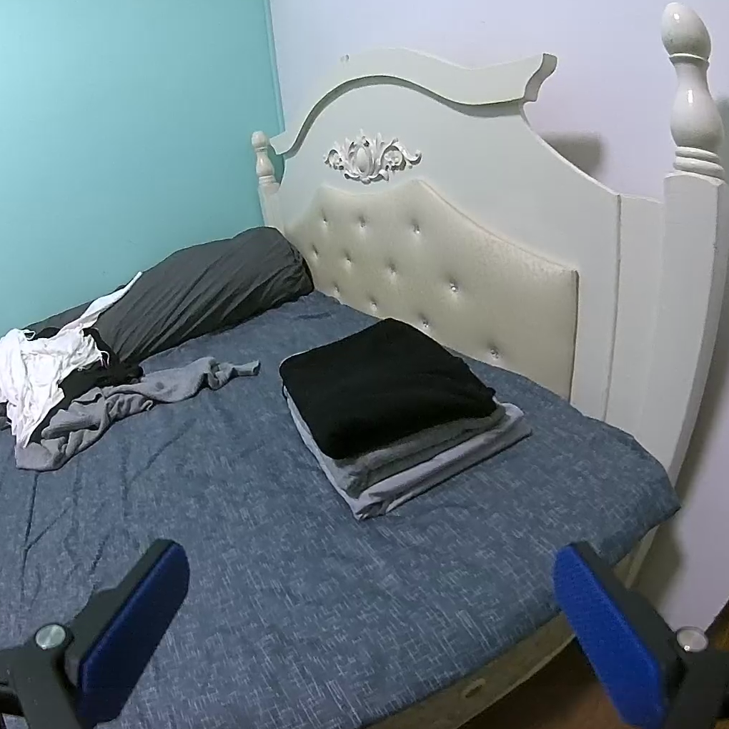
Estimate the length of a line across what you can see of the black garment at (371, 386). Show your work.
Actual size ≈ 22.5 cm
Opposite edges: (297, 408), (461, 360)
Size in pixels = √((461 - 297)² + (408 - 360)²) = 171 px
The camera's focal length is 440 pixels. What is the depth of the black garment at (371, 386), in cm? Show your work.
Depth = focal length · actual size / size in pixels = 440 · 22.5 / 171 = 57.9 cm
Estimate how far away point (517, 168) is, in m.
0.53
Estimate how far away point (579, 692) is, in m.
0.67
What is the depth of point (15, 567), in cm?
50.0
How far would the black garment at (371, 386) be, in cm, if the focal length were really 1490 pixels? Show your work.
Depth = focal length · actual size / size in pixels = 1490 · 22.5 / 171 = 196.1 cm
